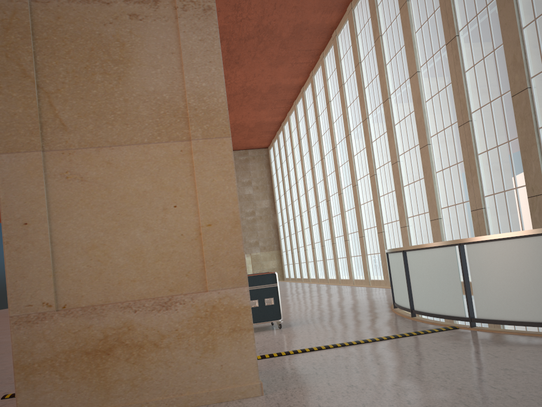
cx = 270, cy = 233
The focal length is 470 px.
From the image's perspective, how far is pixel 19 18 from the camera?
6.17 m

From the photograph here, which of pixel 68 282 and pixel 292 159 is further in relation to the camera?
pixel 292 159

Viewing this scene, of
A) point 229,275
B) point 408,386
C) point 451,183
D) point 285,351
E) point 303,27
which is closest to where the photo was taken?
point 408,386

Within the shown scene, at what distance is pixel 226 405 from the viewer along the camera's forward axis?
595 cm

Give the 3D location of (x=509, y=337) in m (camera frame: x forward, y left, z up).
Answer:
(7.94, -4.04, -1.76)

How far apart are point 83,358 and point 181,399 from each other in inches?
52.9

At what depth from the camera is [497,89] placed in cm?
1691

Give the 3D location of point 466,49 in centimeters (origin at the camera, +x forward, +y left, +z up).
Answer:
(1844, -770, 726)

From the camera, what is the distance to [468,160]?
1889 cm

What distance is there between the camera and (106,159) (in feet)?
20.4

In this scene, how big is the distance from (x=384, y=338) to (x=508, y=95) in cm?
1172

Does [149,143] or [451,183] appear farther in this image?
[451,183]

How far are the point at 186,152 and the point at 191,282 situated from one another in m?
1.76

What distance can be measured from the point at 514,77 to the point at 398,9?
992 cm

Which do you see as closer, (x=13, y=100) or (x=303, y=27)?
(x=13, y=100)

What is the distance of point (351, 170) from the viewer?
32.2 meters

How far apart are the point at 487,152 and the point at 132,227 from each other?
15659 millimetres

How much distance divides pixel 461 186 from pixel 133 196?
16829 millimetres

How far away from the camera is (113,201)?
6.19 m

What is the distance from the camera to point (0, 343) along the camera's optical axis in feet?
59.5

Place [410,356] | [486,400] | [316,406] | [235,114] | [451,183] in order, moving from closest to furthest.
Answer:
1. [486,400]
2. [316,406]
3. [410,356]
4. [451,183]
5. [235,114]

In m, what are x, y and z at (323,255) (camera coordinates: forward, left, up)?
(41.26, -4.64, -1.84)

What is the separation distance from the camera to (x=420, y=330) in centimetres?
972
